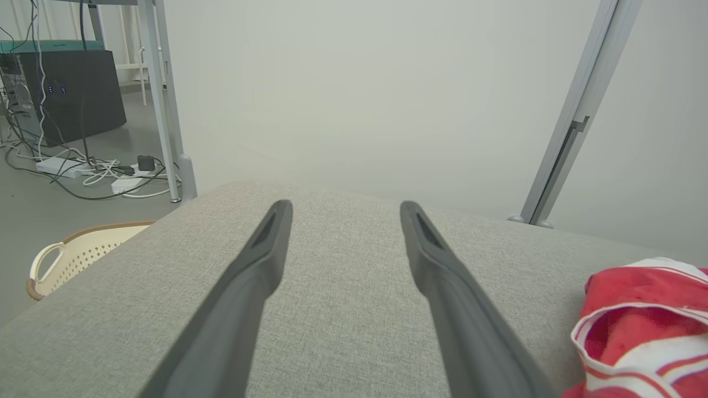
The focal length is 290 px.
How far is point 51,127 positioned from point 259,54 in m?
1.406

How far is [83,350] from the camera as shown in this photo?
0.206m

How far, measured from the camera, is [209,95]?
75.9 centimetres

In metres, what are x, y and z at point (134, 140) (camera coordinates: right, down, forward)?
(-1.250, -0.331, 1.584)

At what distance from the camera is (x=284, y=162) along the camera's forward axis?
0.798 metres

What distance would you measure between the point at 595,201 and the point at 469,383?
810 mm

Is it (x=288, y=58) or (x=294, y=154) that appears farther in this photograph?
(x=294, y=154)

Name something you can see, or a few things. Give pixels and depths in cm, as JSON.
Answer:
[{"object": "dark box", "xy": [71, 93], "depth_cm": 136.6}]

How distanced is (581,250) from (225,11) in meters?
0.848

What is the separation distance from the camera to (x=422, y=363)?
215 mm

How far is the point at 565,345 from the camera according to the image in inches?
9.23

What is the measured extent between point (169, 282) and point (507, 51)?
0.692 metres

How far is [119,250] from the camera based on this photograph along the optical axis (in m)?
0.324

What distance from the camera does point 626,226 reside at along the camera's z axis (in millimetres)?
658

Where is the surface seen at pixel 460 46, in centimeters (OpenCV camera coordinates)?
(22.5, -32.1, 58.1)

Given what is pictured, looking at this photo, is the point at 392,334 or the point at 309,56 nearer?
the point at 392,334

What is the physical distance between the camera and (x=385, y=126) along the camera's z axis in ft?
2.263

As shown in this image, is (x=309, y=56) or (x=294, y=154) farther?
(x=294, y=154)
